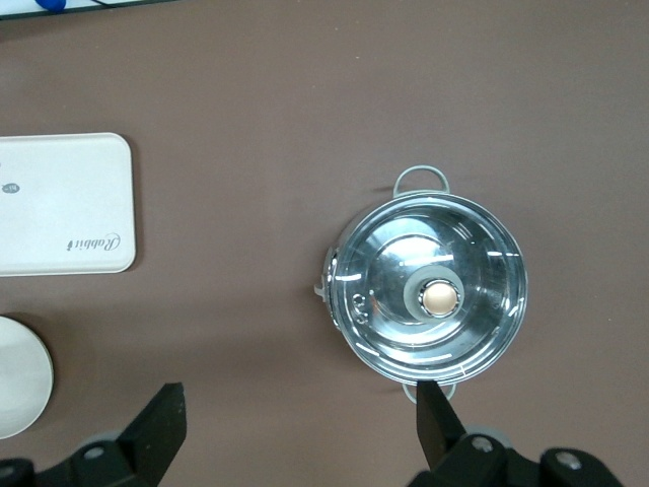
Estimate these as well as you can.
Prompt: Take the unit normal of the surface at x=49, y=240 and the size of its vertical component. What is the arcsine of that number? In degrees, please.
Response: ~89 deg

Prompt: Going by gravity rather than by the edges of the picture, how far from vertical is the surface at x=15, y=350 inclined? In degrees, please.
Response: ~85 deg

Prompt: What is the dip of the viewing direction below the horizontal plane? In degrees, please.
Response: ~87 deg

